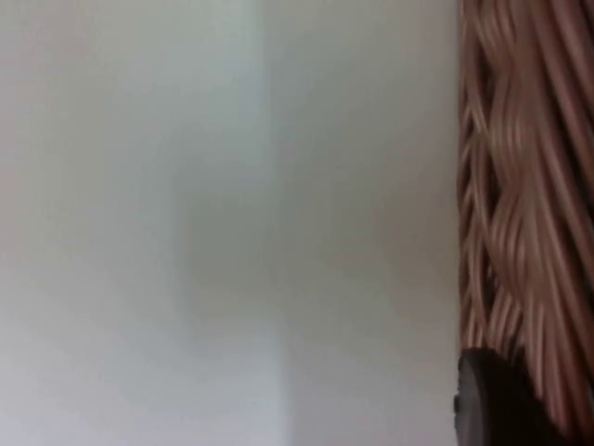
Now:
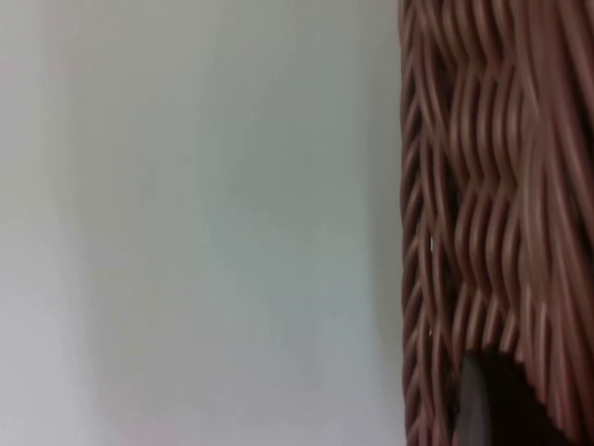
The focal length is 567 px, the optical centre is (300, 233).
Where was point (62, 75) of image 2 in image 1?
out of view
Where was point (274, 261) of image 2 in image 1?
out of view
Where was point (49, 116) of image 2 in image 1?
out of view
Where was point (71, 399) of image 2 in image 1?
out of view
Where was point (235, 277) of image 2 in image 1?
out of view
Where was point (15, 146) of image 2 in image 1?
out of view
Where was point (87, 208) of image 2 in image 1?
out of view
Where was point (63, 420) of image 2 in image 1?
out of view
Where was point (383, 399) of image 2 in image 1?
out of view
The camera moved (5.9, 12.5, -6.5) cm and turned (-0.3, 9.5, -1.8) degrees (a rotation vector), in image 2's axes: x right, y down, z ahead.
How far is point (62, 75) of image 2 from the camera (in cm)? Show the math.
Match in image 1: out of view, so can't triangulate
Depth ≈ 21.5 cm
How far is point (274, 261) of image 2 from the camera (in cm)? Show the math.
Match in image 1: out of view, so can't triangulate
Depth ≈ 25.9 cm
